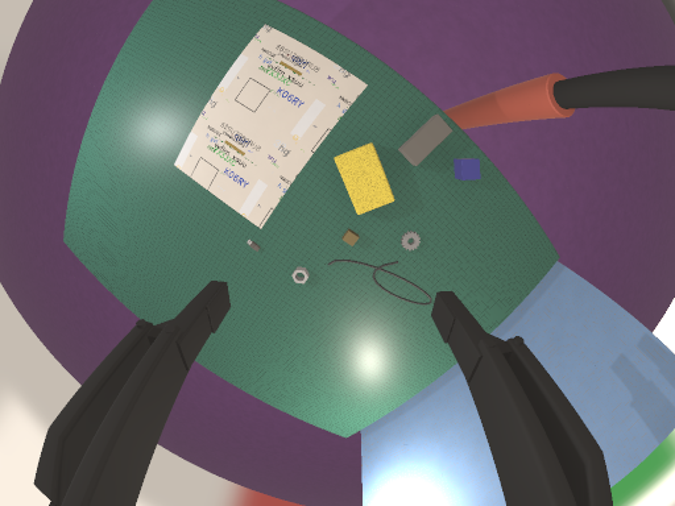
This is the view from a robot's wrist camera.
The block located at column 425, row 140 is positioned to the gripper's right.
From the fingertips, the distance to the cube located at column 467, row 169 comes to 13.6 inches.
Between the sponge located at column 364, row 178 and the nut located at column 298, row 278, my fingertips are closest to the sponge.
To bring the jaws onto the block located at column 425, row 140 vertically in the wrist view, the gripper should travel 3.8 inches up.
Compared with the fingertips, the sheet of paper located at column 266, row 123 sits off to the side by 4.4 inches left.
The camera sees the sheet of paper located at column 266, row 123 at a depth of 14.8 inches.
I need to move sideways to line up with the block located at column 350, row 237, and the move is 0.9 inches right.
